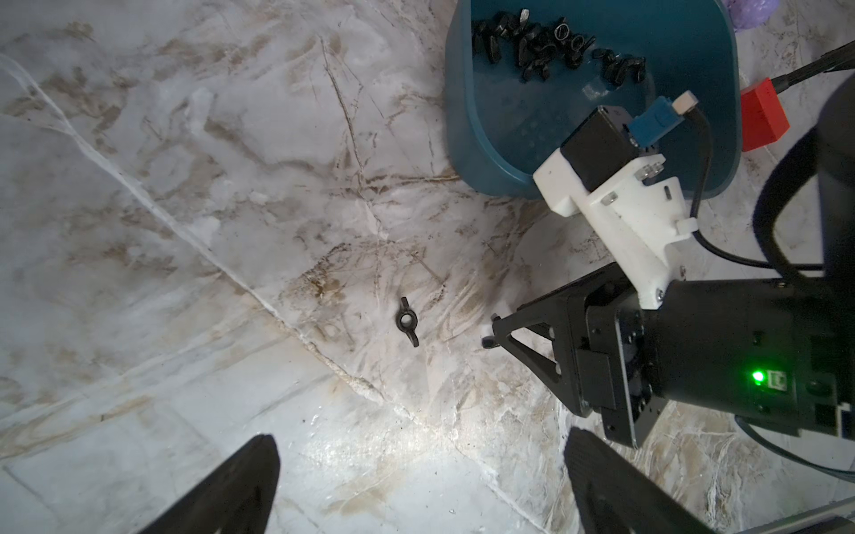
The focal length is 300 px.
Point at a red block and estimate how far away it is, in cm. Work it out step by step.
Pixel: (764, 121)
Edges: (745, 89), (768, 144)
Apparent span = √((768 - 745)² + (144 - 89)²) = 60 px
Physical span ≈ 6.0 cm
Depth = focal length × physical span / apparent span = 300 × 6.0 / 60 = 30.0 cm
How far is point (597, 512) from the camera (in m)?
0.081
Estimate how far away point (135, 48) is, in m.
0.186
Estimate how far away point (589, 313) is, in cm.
13.9
